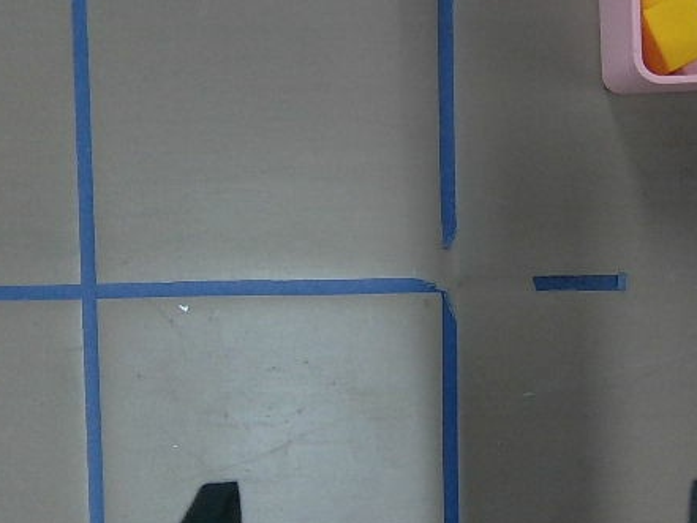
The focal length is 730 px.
depth of the yellow block
Use inches. Format: JSON
=> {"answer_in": 16.4}
L/R offset to the yellow block from the tips? Use inches. Format: JSON Positive means right.
=> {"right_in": 5.3}
Robot, how far up or down in your own frame do you need to shift to line up with the yellow block? Use inches. Format: JSON Use signs: + is down.
=> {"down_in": -5.8}
